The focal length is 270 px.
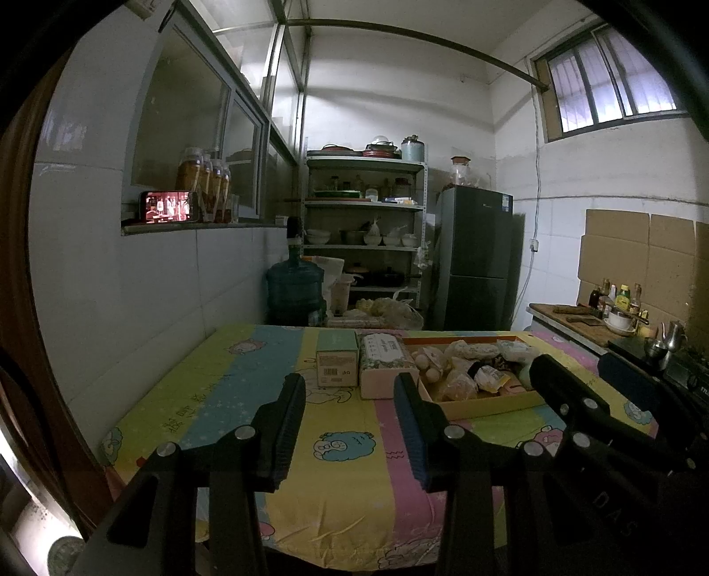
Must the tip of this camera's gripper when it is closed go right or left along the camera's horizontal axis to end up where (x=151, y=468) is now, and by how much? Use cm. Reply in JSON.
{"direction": "left", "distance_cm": 6.0}

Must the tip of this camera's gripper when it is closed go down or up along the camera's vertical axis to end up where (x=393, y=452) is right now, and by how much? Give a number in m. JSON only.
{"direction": "down", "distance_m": 0.135}

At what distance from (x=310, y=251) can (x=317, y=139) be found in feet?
3.67

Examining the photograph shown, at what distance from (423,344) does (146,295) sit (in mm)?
544

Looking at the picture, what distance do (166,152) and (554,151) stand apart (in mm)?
2392

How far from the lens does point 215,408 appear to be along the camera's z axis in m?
0.34

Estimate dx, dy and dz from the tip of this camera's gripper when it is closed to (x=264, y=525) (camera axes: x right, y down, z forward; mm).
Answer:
(-90, 189, 74)

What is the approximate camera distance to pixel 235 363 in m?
0.48

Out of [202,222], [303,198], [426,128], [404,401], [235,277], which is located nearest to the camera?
[404,401]

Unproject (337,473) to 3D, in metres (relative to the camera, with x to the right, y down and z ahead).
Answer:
(-0.016, 0.178, 0.255)

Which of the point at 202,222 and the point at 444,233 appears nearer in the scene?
the point at 202,222

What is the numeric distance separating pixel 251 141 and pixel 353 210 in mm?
1273

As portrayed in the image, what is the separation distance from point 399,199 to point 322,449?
7.318 feet

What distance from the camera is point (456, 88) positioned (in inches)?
80.81

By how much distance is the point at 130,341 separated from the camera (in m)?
0.33

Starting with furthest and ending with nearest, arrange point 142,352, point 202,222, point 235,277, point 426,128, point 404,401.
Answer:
1. point 426,128
2. point 235,277
3. point 202,222
4. point 142,352
5. point 404,401

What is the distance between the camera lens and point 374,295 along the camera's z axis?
7.524ft

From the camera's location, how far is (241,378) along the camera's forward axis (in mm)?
432

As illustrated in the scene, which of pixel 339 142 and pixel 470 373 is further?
pixel 339 142

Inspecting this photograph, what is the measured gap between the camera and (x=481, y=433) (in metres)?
0.30

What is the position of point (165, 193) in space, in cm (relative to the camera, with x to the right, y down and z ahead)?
(-38.2, -23.6, 42.5)

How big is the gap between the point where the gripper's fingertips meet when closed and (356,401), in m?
0.28

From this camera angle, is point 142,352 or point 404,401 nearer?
point 404,401

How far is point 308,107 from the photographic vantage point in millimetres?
2094

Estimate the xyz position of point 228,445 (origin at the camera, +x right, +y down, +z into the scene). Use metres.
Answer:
(-0.038, 0.042, 0.071)

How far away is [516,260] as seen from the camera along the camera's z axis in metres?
2.09

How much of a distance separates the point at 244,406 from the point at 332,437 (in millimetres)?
141
